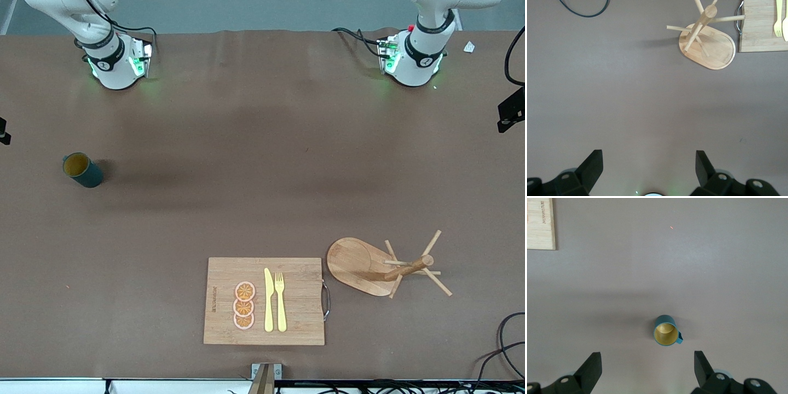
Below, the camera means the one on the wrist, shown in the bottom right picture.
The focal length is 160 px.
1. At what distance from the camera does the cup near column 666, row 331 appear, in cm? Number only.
60.3
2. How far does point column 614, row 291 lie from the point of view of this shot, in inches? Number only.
23.0
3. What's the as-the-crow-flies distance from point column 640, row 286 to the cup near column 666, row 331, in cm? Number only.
19.7
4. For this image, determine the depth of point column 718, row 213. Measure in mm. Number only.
533
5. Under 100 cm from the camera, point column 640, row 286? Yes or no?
Yes.
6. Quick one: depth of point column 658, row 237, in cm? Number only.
55.0
